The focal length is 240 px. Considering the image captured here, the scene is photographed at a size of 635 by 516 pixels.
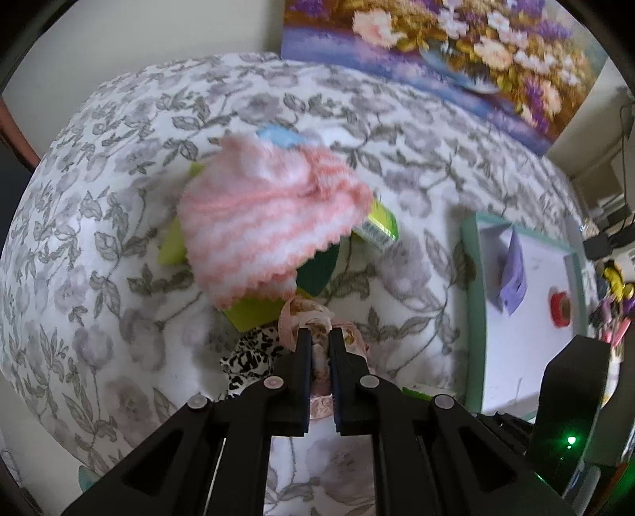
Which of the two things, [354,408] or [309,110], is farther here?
[309,110]

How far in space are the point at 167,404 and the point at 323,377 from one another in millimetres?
156

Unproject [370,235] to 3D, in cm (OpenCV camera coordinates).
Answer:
(4.2, -2.9, 18.5)

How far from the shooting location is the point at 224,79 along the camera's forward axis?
27.3cm

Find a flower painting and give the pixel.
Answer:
(437, 52)

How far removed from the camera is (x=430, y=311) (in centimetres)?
20.8

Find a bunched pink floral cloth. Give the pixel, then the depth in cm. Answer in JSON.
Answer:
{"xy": [304, 314], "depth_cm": 13.7}

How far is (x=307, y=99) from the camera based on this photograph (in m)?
0.27

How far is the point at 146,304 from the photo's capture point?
18.0 cm

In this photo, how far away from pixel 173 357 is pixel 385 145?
31.5 centimetres

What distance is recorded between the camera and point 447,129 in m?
0.29

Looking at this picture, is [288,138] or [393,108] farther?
[393,108]

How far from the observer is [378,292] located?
207mm

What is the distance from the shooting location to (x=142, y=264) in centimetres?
18.9

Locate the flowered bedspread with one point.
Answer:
(99, 246)

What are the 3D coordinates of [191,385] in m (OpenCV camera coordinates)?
(-0.104, 0.094, 0.168)

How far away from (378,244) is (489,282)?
15.0 cm

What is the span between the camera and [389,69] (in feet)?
0.96

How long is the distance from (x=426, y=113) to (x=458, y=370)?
14.05 inches

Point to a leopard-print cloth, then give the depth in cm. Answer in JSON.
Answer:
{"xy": [254, 353], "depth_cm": 15.0}

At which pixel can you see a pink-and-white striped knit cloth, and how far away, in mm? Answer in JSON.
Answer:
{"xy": [270, 214], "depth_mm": 148}

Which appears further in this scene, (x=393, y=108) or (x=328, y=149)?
(x=393, y=108)
